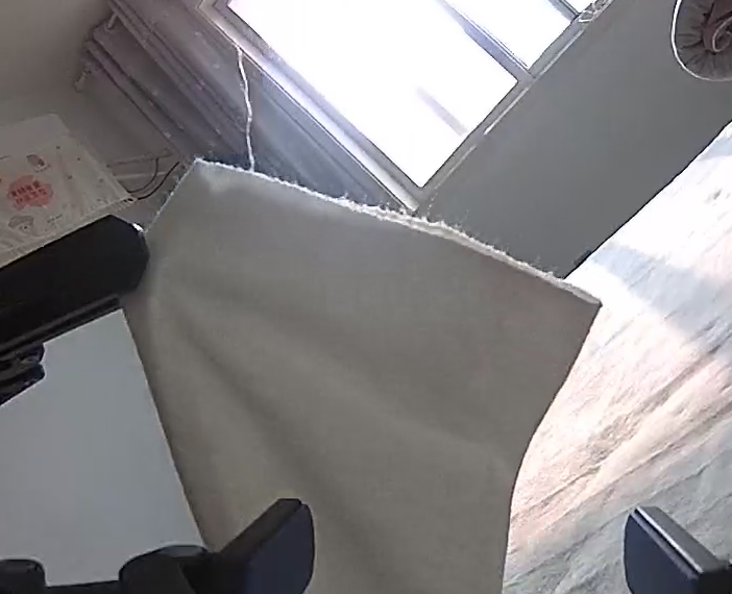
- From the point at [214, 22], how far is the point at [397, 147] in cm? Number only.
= 97
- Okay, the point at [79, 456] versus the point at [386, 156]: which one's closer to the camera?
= point at [79, 456]
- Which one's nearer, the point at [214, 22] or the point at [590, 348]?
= point at [590, 348]
